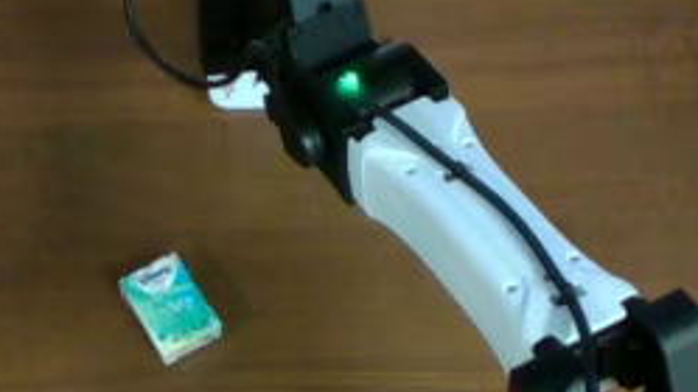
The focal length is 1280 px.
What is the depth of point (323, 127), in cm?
70.0
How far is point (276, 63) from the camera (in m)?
0.750
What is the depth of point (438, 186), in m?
0.638
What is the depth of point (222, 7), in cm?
82.6
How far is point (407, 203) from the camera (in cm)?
65.7
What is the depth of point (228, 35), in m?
0.837
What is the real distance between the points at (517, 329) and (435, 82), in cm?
16.5
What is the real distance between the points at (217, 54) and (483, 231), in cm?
29.9
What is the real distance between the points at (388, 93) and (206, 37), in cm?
19.8
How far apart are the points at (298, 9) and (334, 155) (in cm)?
8.3
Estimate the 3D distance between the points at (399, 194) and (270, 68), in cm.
14.6
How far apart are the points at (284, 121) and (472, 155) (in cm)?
11.4
